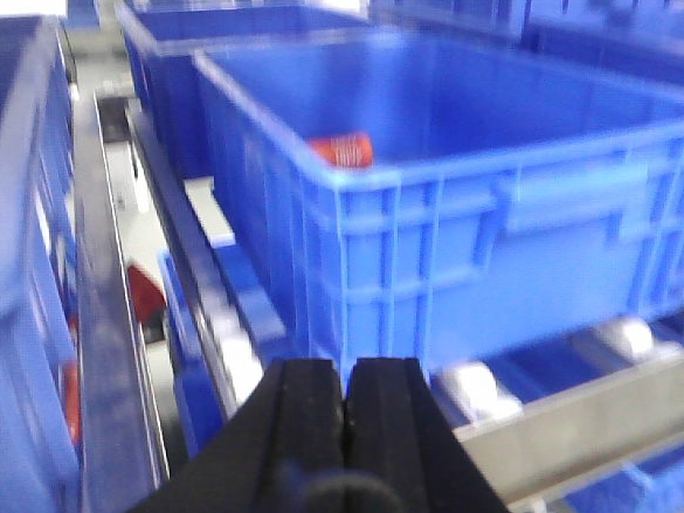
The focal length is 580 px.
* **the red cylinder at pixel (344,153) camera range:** 26.4 inches
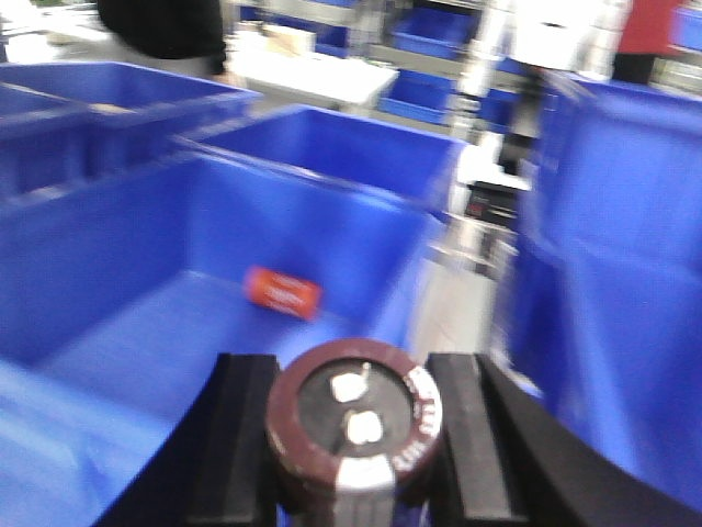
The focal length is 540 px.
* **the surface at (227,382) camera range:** 3.7 inches
